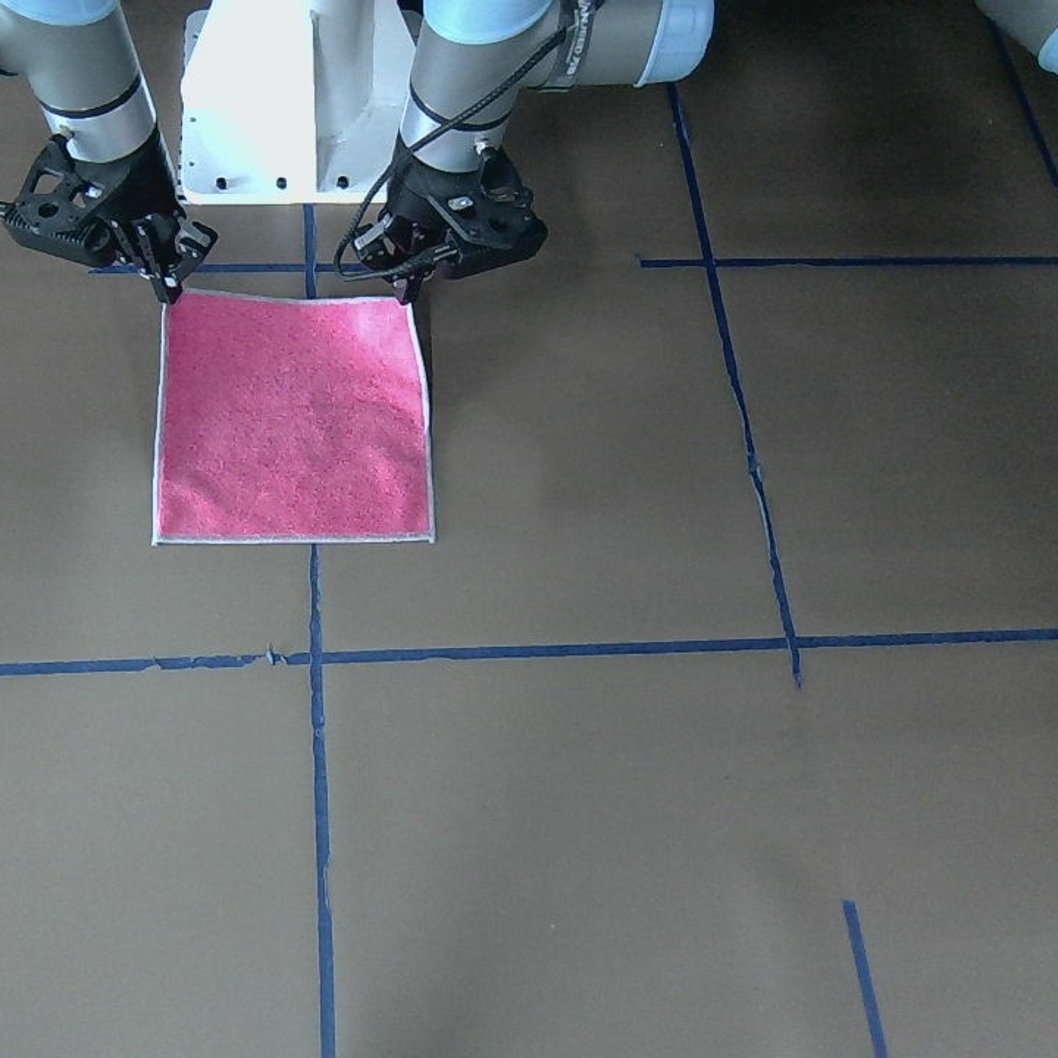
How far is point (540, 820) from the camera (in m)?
0.785
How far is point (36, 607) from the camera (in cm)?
84.3
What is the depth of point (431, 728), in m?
0.812
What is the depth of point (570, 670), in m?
0.841
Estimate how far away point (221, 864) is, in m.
0.766
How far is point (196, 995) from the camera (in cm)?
72.9
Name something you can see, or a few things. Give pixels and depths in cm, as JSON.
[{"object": "pink towel", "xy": [279, 420], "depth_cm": 91.8}]
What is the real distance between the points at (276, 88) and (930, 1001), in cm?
96.7
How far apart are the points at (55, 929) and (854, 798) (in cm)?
62.4
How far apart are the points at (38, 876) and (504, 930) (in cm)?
34.9
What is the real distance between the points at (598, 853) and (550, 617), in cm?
19.1
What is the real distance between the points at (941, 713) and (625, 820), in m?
0.288
